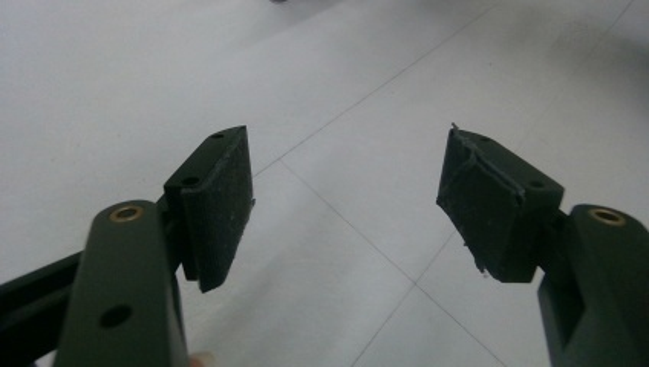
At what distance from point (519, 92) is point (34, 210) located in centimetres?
29.8

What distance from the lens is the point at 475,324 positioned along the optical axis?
14.8 centimetres

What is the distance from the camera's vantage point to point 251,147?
0.18 m

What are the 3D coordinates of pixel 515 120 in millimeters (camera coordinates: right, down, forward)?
(131, -44, 226)

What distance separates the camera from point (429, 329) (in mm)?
144

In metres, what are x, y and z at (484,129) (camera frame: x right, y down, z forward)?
(0.104, -0.036, 0.216)

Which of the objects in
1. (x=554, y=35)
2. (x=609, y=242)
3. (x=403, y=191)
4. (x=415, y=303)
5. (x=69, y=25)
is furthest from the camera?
(x=554, y=35)

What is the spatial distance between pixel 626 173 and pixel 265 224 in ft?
0.77

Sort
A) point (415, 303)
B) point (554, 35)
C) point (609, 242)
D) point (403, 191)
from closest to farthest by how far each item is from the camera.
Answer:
1. point (609, 242)
2. point (415, 303)
3. point (403, 191)
4. point (554, 35)

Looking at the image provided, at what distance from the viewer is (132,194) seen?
15.3 centimetres

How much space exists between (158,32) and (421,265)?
21.4cm

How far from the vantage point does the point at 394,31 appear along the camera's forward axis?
10.15 inches

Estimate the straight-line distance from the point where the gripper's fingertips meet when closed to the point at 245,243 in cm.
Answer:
6.7

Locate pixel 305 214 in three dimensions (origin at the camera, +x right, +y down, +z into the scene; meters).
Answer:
(-0.009, 0.015, 0.163)

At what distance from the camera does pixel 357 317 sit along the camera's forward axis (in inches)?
5.55

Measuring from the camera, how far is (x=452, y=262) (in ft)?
0.53

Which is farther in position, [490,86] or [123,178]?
[490,86]

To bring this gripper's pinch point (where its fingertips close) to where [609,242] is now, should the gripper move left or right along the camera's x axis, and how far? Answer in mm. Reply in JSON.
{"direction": "right", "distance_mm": 53}

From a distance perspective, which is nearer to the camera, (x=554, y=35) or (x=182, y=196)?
(x=182, y=196)

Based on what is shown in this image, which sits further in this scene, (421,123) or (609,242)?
(421,123)

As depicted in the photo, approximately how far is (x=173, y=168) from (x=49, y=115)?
0.07 metres

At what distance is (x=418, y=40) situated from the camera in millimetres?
257

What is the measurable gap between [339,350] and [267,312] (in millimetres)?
33

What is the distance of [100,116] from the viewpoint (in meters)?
0.17

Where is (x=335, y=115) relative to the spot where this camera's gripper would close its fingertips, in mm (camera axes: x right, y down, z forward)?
(2, -37, 93)

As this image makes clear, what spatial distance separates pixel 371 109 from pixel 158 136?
0.404 feet

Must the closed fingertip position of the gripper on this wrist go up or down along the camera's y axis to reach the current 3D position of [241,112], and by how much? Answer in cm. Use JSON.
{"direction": "up", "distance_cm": 3.6}
